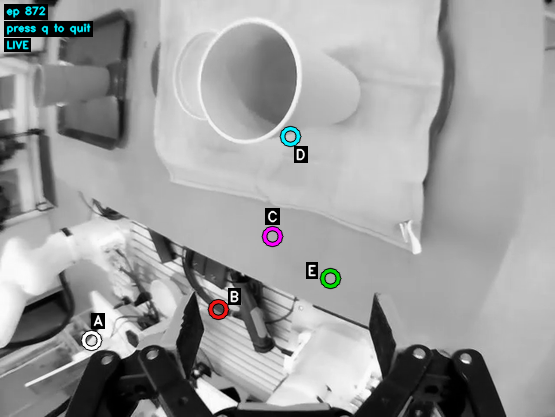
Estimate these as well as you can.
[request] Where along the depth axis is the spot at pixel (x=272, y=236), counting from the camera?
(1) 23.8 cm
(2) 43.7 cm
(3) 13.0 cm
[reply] 2
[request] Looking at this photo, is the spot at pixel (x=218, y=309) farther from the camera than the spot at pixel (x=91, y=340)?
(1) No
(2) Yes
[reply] 1
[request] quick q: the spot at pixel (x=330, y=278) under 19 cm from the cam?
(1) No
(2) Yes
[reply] 1
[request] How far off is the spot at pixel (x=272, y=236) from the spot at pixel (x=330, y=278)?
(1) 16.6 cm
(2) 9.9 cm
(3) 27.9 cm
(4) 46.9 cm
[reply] 2
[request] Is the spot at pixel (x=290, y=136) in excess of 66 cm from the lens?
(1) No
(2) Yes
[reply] 1
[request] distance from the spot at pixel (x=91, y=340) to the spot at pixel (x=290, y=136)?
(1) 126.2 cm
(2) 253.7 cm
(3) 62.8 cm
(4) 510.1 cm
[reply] 1
